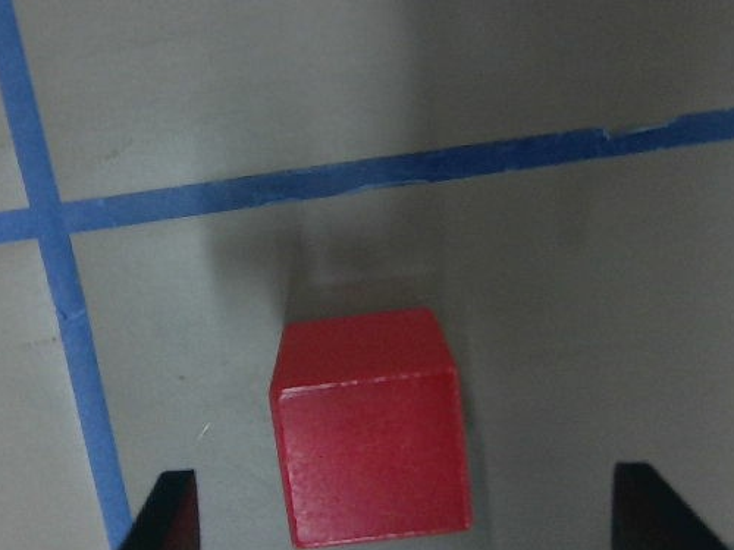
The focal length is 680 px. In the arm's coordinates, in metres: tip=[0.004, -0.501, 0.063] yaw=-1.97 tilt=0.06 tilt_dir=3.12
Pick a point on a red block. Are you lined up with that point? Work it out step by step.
Red block: at (373, 433)
Where the gripper would land: (393, 444)
Offset right in the picture ≈ -0.006 m
Offset up in the picture ≈ 0.003 m
Picture right, in the arm's axes = (cos(yaw), sin(yaw)) = (cos(-1.97), sin(-1.97)) = (-0.389, -0.921)
Picture up, in the arm's axes = (-sin(yaw), cos(yaw)) = (0.921, -0.389)
Move = offset right · picture right + offset up · picture up = -0.006 · (-0.389, -0.921) + 0.003 · (0.921, -0.389) = (0.005, 0.004) m
New position = tip + move = (0.004, -0.501) + (0.005, 0.004) = (0.009, -0.497) m
Length of the move = √(0.005² + 0.004²) = 0.006 m
Lined up (within 0.02 m)? 0.006 < 0.02, so yes
